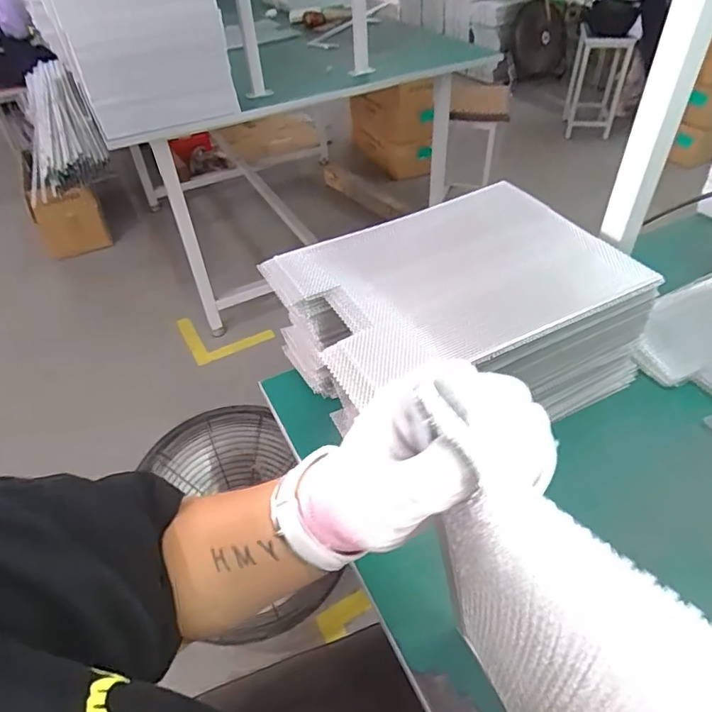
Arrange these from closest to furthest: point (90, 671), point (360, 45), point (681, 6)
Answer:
point (90, 671), point (681, 6), point (360, 45)

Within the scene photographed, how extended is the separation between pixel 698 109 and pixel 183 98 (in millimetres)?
2260

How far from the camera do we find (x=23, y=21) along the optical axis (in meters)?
1.965

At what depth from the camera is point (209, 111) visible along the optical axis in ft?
4.085

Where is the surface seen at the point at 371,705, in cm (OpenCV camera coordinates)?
(1.6, 37.1, 55.5)

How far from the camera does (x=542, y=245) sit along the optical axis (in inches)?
23.02

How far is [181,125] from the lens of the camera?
1255 mm

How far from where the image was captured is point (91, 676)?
24.9cm

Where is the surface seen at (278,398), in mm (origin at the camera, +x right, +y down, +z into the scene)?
(-101, 55, 682)

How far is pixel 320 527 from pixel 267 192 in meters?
2.357

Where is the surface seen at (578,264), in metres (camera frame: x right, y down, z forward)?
(0.249, -0.102, 0.587)

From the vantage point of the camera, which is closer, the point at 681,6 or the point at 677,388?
the point at 681,6

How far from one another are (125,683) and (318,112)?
7.967 feet

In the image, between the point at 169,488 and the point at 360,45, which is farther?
the point at 360,45

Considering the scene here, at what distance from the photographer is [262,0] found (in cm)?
198.0

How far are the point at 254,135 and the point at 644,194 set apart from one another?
2.346 meters

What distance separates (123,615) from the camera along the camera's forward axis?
0.284 metres

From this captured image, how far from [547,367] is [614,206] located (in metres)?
0.216

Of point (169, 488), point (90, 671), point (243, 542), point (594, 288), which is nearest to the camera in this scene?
point (90, 671)

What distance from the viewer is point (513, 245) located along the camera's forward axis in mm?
589

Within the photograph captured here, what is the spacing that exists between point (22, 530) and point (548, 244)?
54.3cm

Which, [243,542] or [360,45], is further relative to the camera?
[360,45]

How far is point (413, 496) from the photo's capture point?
20.8 centimetres
